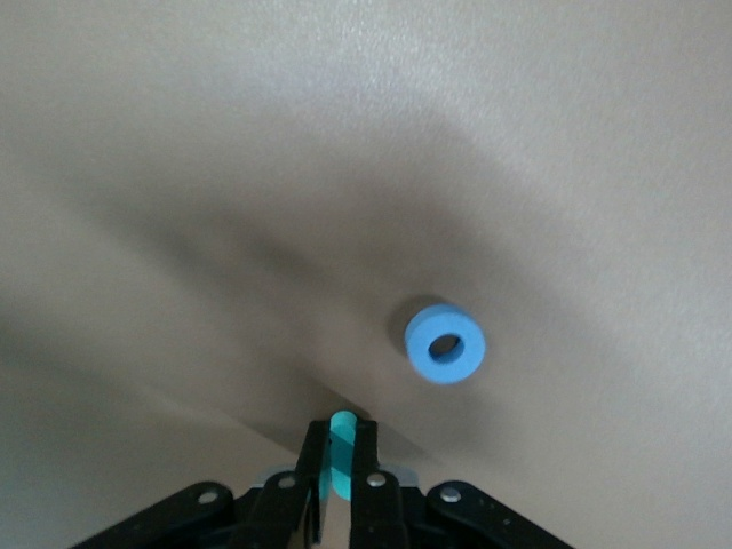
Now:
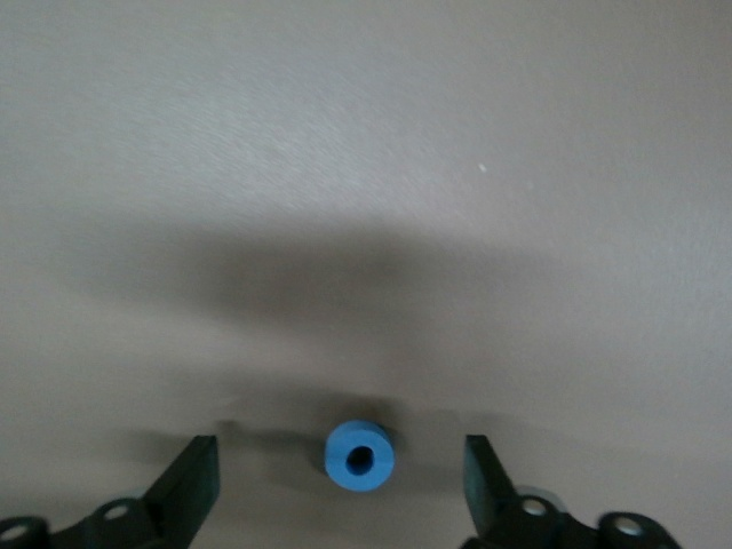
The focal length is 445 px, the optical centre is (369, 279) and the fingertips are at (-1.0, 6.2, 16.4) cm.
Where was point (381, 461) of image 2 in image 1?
[470, 349]
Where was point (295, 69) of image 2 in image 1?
out of view
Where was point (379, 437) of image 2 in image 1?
[468, 322]
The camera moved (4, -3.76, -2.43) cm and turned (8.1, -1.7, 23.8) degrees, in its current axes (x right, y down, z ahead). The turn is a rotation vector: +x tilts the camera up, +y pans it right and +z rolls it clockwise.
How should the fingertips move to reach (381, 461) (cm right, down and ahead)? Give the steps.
Match in image 1: (470, 349)
Lens distortion: small
With the camera's turn undone = (470, 349) rotated by (-8.1, 1.7, -23.8) degrees = (520, 362)
Parallax in x = 520 - 381 = 139 px
Pixels from centre = 520 - 369 = 151 px
Depth = (focal length * move right - pixels from centre * move ahead) / parallax = (445 * 4 - 151 * (-2.43)) / 139 = (1780 - (-366.93)) / 139 = 2146.93 / 139 = 15.4 cm
Right of the camera = (x - centre x) * depth / focal length = (381 - 369) * 15.4 / 445 = 0.4 cm
Down from the camera = (y - centre y) * depth / focal length = (461 - 279) * 15.4 / 445 = 6.3 cm
Offset = (right, down, depth) - fingertips = (0.4, 6.3, 15.4) - (-1.0, 6.2, 16.4) = (1.4, 0.1, -1.0) cm
Between the fingers? yes
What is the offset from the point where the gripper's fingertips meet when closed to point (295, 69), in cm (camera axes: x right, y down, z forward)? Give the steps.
Match in image 1: out of view, so can't triangulate
Depth ~ 14.5 cm
Right of the camera = (x - centre x) * depth / focal length = (295 - 369) * 14.5 / 445 = -2.4 cm
Down from the camera = (y - centre y) * depth / focal length = (69 - 279) * 14.5 / 445 = -6.8 cm
Offset = (right, down, depth) - fingertips = (-2.4, -6.8, 14.5) - (-1.0, 6.2, 16.4) = (-1.4, -13.0, -1.9) cm
Between the fingers? no
